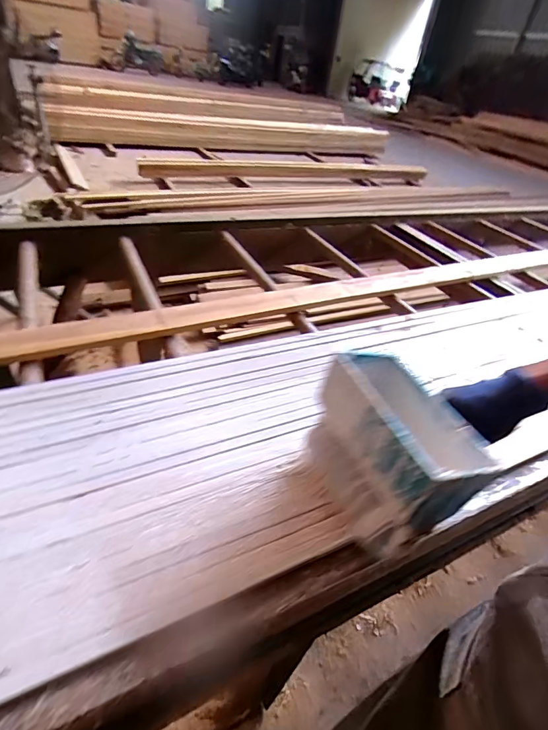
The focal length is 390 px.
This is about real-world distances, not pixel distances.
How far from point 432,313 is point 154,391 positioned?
0.653 m

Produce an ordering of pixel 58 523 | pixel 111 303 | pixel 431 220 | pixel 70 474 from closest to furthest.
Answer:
pixel 58 523 < pixel 70 474 < pixel 431 220 < pixel 111 303

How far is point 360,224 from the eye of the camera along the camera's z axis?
4.785ft

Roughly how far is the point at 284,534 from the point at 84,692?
0.221 metres

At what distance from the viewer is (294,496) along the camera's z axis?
48.0 cm

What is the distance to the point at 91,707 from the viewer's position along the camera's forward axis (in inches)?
12.51

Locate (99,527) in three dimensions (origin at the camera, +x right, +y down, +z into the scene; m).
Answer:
(-0.188, 0.175, 0.420)

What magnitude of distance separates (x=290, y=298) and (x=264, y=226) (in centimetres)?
50.7

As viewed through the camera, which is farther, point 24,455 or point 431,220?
point 431,220

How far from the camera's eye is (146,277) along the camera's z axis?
38.25 inches

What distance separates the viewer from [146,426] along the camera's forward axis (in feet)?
1.756

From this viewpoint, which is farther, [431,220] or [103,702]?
[431,220]

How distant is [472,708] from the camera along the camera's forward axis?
13.70 inches

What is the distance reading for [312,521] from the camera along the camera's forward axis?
456 mm

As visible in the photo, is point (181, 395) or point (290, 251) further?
point (290, 251)

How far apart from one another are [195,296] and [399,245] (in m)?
1.420

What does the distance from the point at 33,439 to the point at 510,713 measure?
1.833 feet

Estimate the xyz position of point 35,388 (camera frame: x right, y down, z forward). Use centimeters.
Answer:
(-34.1, 3.4, 55.9)

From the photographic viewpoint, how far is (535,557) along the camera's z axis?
1.337 metres

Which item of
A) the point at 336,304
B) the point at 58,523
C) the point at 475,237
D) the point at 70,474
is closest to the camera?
the point at 58,523

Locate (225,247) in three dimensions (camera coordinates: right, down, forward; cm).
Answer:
(-14.8, -36.0, 119.3)

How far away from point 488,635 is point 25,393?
623 mm

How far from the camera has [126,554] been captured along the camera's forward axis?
0.402 meters
